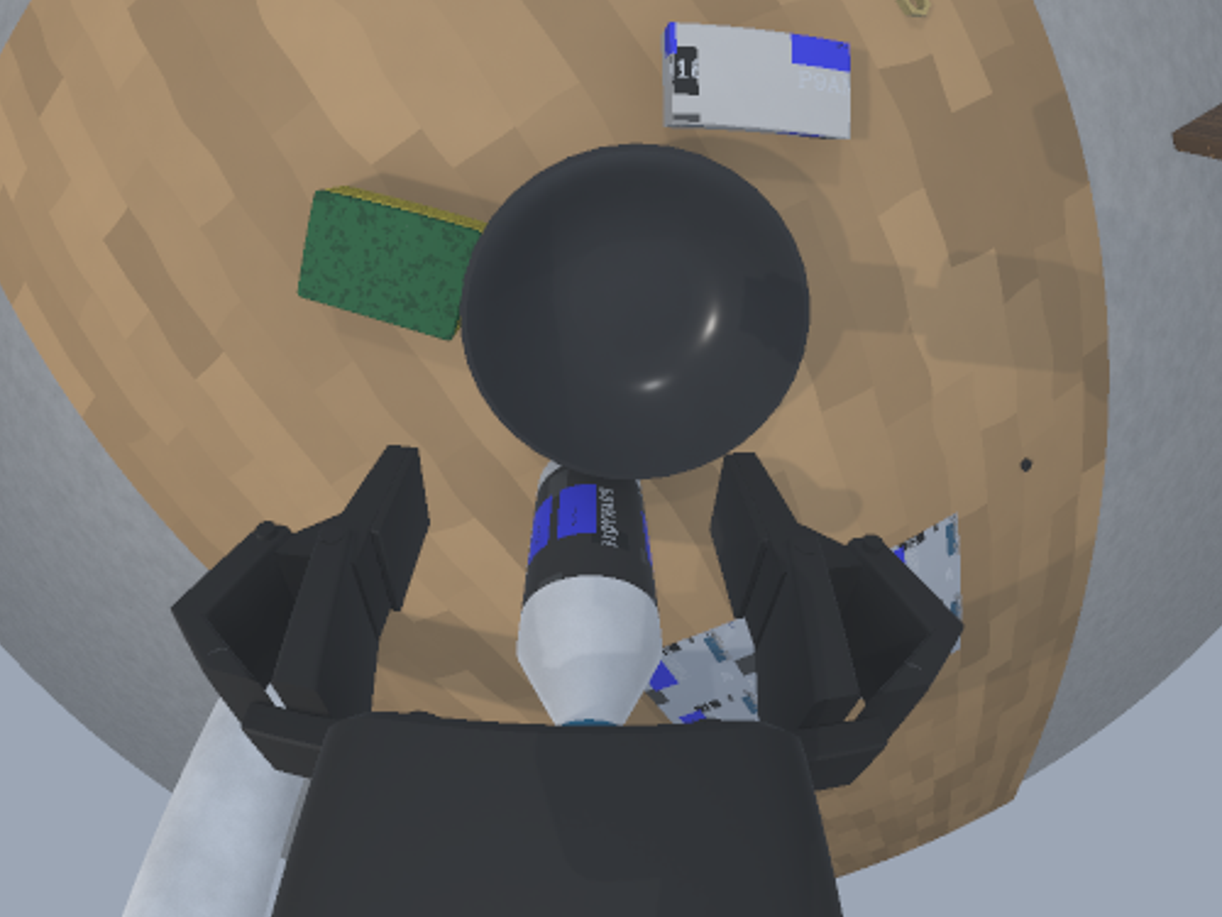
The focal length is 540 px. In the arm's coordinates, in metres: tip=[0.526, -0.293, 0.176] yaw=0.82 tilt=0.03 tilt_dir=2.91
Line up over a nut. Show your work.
Nut: at (907, 6)
Going straight down, the gripper lands at: (578, 309)
Gap right in the picture: about 0.170 m
Gap up in the picture: about 0.186 m
Picture right, in the arm's axes = (cos(yaw), sin(yaw)) = (cos(0.82), sin(0.82)) = (0.682, 0.731)
Picture up, in the arm's axes = (-sin(yaw), cos(yaw)) = (-0.731, 0.682)
Move = gap right * picture right + gap up * picture up = 0.170 * (0.682, 0.731) + 0.186 * (-0.731, 0.682) = (-0.020, 0.251) m
New position = tip + move = (0.526, -0.293) + (-0.020, 0.251) = (0.506, -0.042) m
Distance to move = sqrt((-0.020)^2 + 0.251^2) = 0.252 m
Lined up before moving (within 0.02 m)? 0.252 >= 0.02, so no
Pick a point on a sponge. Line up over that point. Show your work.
Sponge: at (387, 257)
Going straight down, the gripper lands at: (578, 309)
Gap right in the picture: about -0.090 m
Gap up in the picture: about 0.034 m
Picture right, in the arm's axes = (cos(yaw), sin(yaw)) = (cos(0.82), sin(0.82)) = (0.682, 0.731)
Picture up, in the arm's axes = (-sin(yaw), cos(yaw)) = (-0.731, 0.682)
Move = gap right * picture right + gap up * picture up = -0.090 * (0.682, 0.731) + 0.034 * (-0.731, 0.682) = (-0.086, -0.043) m
New position = tip + move = (0.526, -0.293) + (-0.086, -0.043) = (0.440, -0.336) m
Distance to move = sqrt((-0.086)^2 + (-0.043)^2) = 0.096 m
Lined up before moving (within 0.02 m)? 0.096 >= 0.02, so no
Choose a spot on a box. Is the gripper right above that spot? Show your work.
Box: at (756, 81)
Going straight down, the gripper lands at: (578, 309)
Gap right in the picture: about 0.077 m
Gap up in the picture: about 0.120 m
Picture right, in the arm's axes = (cos(yaw), sin(yaw)) = (cos(0.82), sin(0.82)) = (0.682, 0.731)
Picture up, in the arm's axes = (-sin(yaw), cos(yaw)) = (-0.731, 0.682)
Move = gap right * picture right + gap up * picture up = 0.077 * (0.682, 0.731) + 0.120 * (-0.731, 0.682) = (-0.035, 0.138) m
New position = tip + move = (0.526, -0.293) + (-0.035, 0.138) = (0.491, -0.155) m
Distance to move = sqrt((-0.035)^2 + 0.138^2) = 0.142 m
Lined up (within 0.02 m)? 0.142 >= 0.02, so no
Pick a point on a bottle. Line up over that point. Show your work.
Bottle: at (590, 600)
Going straight down, the gripper lands at: (578, 309)
Gap right in the picture: about 0.008 m
Gap up in the picture: about -0.084 m
Picture right, in the arm's axes = (cos(yaw), sin(yaw)) = (cos(0.82), sin(0.82)) = (0.682, 0.731)
Picture up, in the arm's axes = (-sin(yaw), cos(yaw)) = (-0.731, 0.682)
Move = gap right * picture right + gap up * picture up = 0.008 * (0.682, 0.731) + (-0.084) * (-0.731, 0.682) = (0.067, -0.051) m
New position = tip + move = (0.526, -0.293) + (0.067, -0.051) = (0.593, -0.344) m
Distance to move = sqrt(0.067^2 + (-0.051)^2) = 0.084 m
Lined up before moving (within 0.02 m)? 0.084 >= 0.02, so no
